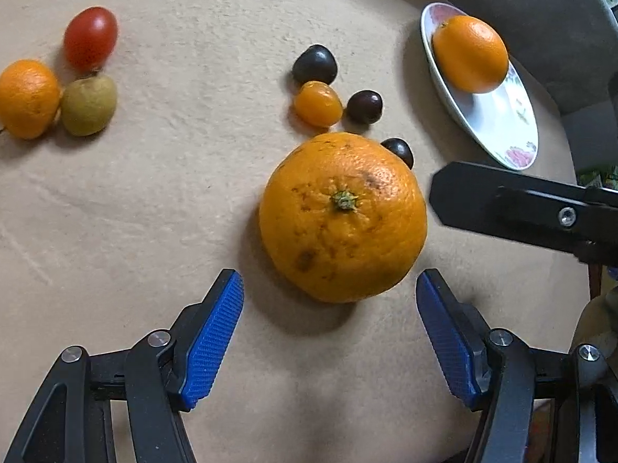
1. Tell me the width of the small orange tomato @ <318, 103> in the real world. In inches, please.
1.1in or so.
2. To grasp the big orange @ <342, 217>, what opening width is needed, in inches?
Something like 2.7in.
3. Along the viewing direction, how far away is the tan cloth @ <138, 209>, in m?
Estimated at 0.125m.
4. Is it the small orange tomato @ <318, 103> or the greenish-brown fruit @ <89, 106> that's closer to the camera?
The greenish-brown fruit, it seems.
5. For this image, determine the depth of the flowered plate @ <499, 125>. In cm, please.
Roughly 29.6cm from the viewpoint.
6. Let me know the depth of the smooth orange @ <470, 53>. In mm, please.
229mm, roughly.
